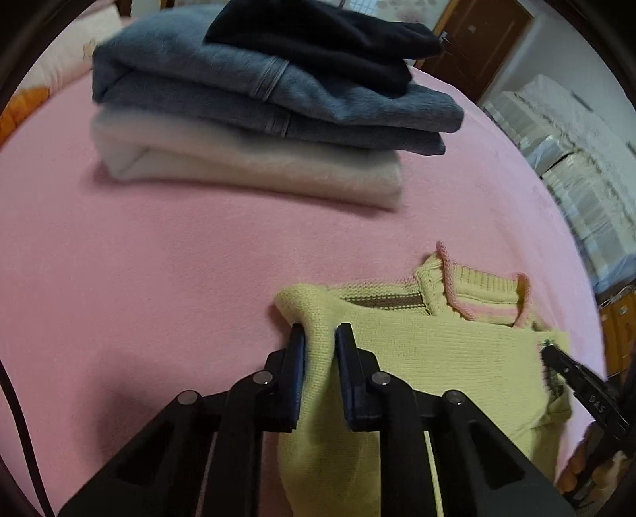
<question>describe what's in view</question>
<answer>Black gripper jaws are at a yellow knit sweater on a pink surface, with a stack of folded white, denim and black clothes behind it and a door and covered furniture in the background.</answer>
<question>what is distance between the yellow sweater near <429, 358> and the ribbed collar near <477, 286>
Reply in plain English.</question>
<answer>~3.4 inches</answer>
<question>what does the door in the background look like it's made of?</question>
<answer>It looks like brown wood.</answer>
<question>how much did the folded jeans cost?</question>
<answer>Can't tell from the photo.</answer>
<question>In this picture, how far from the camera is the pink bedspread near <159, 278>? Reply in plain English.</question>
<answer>The pink bedspread near <159, 278> sits about 4.6 inches away.</answer>
